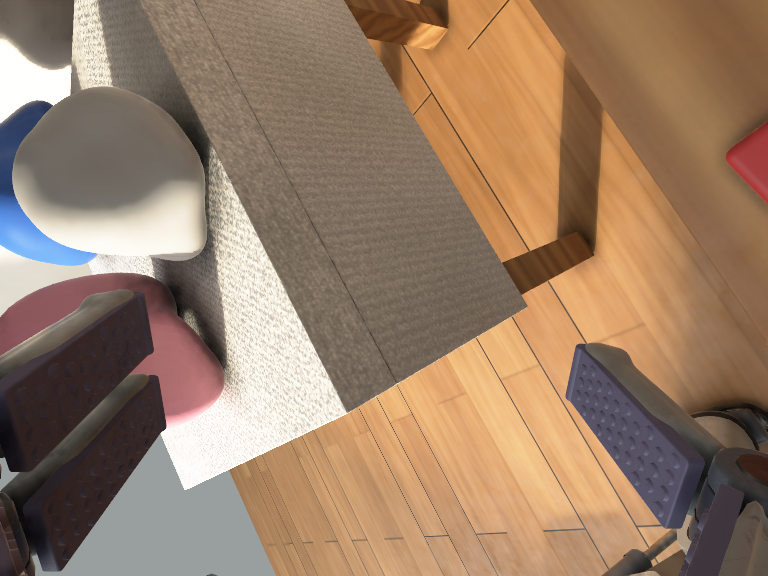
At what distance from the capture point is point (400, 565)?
1.714 m

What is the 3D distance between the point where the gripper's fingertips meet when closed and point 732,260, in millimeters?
147

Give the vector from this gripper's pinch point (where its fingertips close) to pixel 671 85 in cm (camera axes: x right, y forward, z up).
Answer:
(11.4, 3.9, 10.0)

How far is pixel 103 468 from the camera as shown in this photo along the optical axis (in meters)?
0.105

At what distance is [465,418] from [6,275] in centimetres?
153.0

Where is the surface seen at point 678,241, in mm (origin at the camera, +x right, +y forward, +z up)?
(530, 802, 84)

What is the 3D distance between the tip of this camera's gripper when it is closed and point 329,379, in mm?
307

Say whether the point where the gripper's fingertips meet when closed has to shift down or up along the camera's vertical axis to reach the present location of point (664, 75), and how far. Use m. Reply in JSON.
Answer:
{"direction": "up", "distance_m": 0.104}

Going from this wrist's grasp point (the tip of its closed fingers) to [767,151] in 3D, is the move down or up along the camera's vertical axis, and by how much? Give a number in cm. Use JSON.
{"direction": "up", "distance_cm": 6.9}

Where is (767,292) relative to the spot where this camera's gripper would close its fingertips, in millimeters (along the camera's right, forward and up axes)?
(147, 34, 21)

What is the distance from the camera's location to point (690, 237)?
787mm

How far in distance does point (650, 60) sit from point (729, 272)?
8.7 centimetres

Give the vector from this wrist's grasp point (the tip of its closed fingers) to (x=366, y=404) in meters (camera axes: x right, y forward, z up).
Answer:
(-0.058, 1.470, -0.396)

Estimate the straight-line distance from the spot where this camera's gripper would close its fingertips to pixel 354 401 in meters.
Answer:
0.312

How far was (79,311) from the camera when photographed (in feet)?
0.352

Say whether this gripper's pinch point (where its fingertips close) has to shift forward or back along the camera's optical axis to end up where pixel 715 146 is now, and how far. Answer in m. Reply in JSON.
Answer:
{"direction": "forward", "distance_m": 0.034}

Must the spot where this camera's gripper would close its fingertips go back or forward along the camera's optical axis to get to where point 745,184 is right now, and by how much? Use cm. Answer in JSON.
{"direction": "forward", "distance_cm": 3.1}

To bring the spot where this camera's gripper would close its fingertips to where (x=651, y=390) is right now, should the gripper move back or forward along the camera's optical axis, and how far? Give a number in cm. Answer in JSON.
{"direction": "back", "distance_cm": 2.5}

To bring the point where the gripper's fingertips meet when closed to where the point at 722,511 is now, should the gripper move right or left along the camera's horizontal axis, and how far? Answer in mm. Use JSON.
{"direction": "right", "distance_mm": 61}

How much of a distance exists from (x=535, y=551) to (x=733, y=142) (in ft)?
4.414
